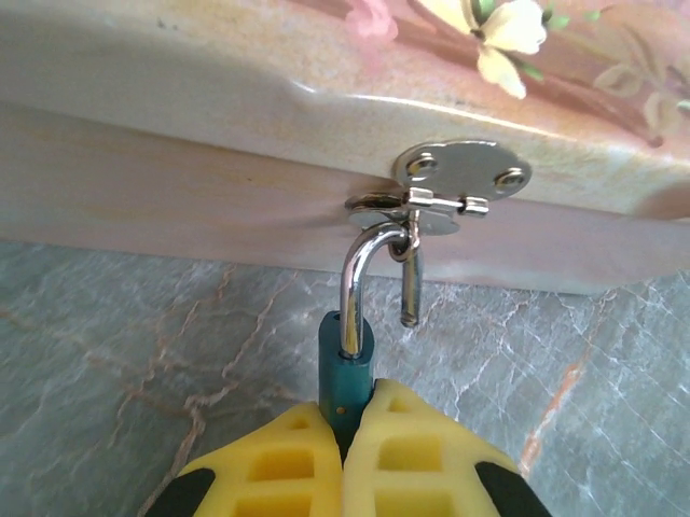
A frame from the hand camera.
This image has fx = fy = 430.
the pink tin near x=194, y=162 → the spot at pixel x=622, y=126 length (inches):
3
farther item, the spot at pixel x=386, y=299 vs the spot at pixel x=622, y=126:
spot at pixel x=386, y=299
the spot at pixel x=302, y=465 distance from viewpoint (inches):
3
the spot at pixel x=386, y=299 to the spot at pixel x=530, y=155 dist (inches):
3
larger camera distance the pink tin near x=194, y=162 or the spot at pixel x=370, y=303:
spot at pixel x=370, y=303
